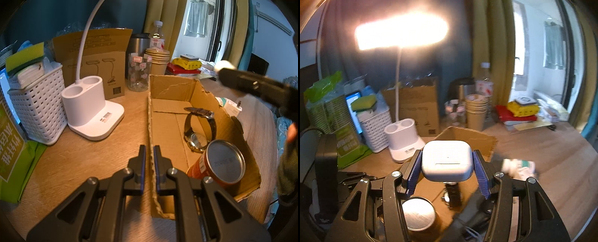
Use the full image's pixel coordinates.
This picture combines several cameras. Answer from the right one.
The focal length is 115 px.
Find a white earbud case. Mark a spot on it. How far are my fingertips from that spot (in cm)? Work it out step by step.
Where the fingertips would meet: at (448, 153), depth ≈ 12.9 cm
White earbud case: at (446, 160), depth ≈ 10.4 cm
Forward = object depth - fingertip depth = 10.4 - 12.9 = -2.5 cm
Right of the fingertips ≈ -0.2 cm
Down from the fingertips ≈ 0.0 cm
Distance = √(forward² + right² + down²) = √((-2.5)² + (-0.2)² + 0.0²) = 2.5 cm
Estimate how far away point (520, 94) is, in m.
1.925
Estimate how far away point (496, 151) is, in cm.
30.0
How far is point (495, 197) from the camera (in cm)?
6.2
